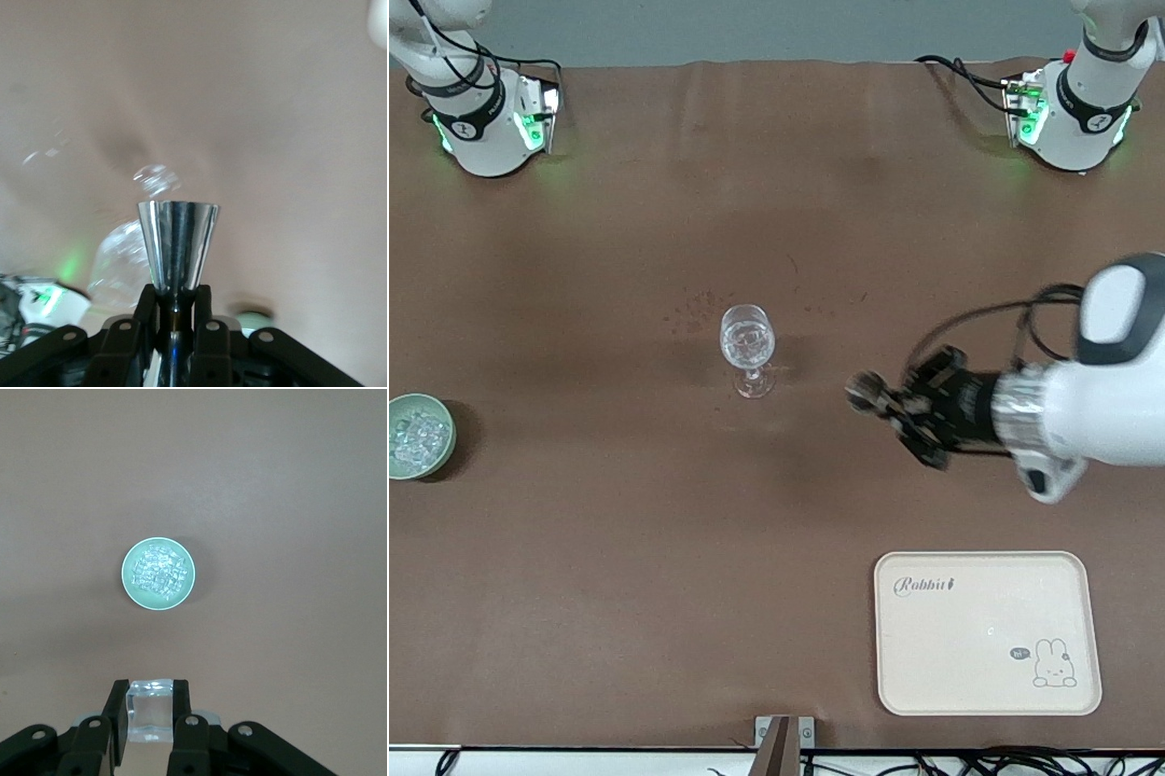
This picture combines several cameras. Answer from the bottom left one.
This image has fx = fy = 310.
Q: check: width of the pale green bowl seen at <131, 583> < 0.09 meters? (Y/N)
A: N.
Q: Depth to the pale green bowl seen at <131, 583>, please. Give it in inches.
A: 23
